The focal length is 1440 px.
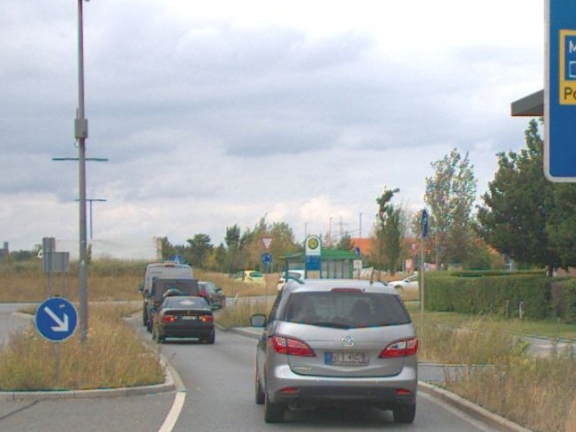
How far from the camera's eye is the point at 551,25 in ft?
57.3

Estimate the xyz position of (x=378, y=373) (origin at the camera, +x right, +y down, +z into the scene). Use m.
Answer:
(0.98, 1.64, 15.64)

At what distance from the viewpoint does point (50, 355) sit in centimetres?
2329

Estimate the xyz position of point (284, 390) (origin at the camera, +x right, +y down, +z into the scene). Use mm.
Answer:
(-35, 1788, 15579)

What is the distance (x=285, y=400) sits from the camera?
1559 cm

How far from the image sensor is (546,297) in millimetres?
46738

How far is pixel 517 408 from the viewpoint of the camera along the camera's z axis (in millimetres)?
16967

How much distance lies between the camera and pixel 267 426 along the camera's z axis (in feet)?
53.9

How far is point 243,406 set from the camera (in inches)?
752

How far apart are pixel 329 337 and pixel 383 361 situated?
641mm

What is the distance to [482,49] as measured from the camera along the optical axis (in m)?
17.5

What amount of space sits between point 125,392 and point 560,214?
2104 cm

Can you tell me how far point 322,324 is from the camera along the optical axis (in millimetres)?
15631

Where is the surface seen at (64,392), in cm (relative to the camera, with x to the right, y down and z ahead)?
(-306, 233, 2033)

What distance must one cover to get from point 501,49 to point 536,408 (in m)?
4.41
